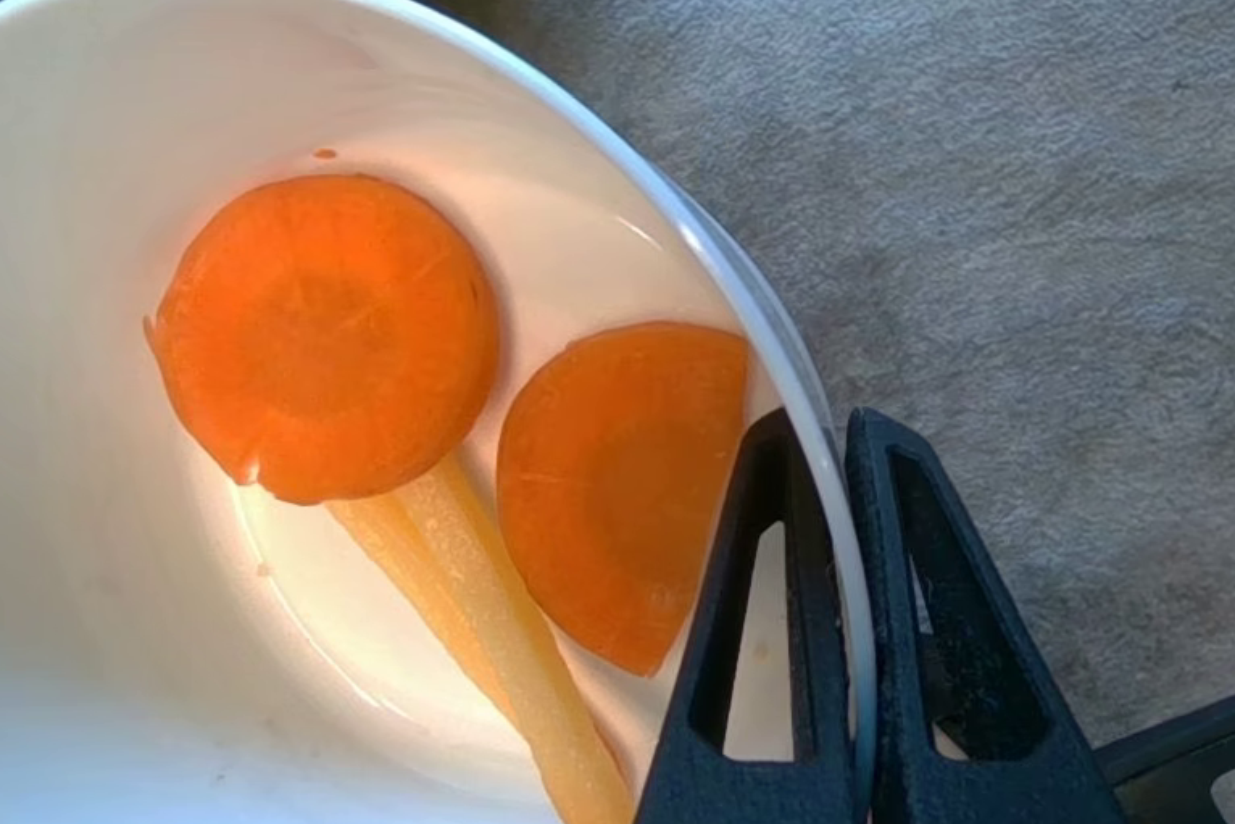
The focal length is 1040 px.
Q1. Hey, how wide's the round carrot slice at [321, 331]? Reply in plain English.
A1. Around 0.043 m across.

